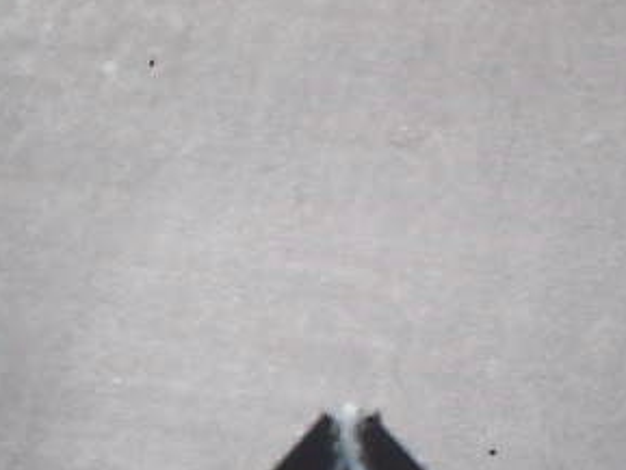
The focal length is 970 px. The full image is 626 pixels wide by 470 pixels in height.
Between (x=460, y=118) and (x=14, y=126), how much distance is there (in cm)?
22.5

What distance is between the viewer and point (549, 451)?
38.4 centimetres

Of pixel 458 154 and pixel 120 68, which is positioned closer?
pixel 458 154

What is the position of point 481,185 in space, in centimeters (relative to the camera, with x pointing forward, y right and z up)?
(44.8, 7.8, 2.3)

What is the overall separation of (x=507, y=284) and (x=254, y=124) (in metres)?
0.150

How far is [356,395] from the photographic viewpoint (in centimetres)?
40.7

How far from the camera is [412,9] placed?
505 millimetres

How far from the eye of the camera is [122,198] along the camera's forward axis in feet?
1.549

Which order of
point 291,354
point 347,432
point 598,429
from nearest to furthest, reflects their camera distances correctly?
point 347,432, point 598,429, point 291,354

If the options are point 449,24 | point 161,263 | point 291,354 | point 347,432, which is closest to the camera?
point 347,432

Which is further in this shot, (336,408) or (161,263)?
(161,263)

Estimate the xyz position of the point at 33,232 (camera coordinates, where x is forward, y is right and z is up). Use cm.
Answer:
(47.0, -13.2, 0.1)

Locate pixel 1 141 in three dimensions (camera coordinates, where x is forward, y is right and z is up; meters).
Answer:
(0.500, -0.156, 0.047)

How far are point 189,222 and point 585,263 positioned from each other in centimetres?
18.2

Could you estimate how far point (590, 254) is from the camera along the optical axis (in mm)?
423

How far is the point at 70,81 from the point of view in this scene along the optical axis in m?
0.513

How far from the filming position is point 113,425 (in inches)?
16.38

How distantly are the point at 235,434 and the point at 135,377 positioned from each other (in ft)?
0.173

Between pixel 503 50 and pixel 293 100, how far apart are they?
0.353ft

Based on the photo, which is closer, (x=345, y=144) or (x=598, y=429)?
(x=598, y=429)

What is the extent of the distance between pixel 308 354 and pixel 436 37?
181mm

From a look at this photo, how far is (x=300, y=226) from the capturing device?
0.451 meters

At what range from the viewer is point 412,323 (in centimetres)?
41.9
